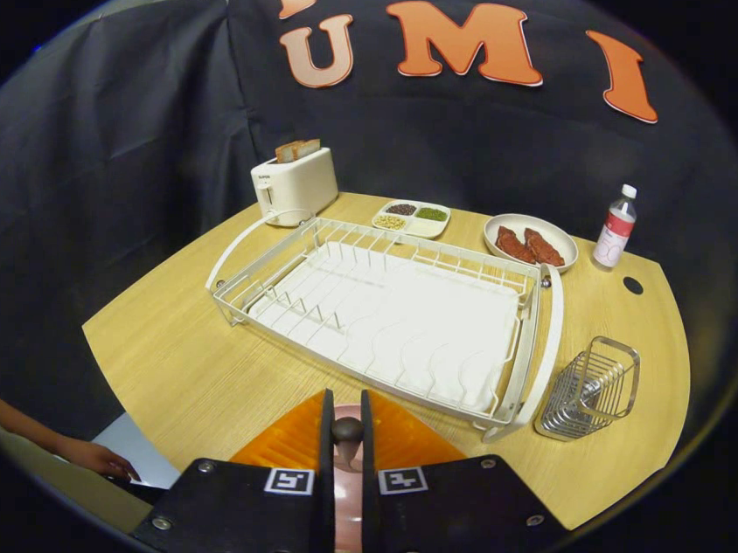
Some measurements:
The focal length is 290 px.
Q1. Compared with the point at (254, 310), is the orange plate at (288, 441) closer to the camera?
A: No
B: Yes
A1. B

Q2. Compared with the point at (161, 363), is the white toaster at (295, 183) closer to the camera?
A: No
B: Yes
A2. A

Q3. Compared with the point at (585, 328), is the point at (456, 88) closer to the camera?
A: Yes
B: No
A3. B

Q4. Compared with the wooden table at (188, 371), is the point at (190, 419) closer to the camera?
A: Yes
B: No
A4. A

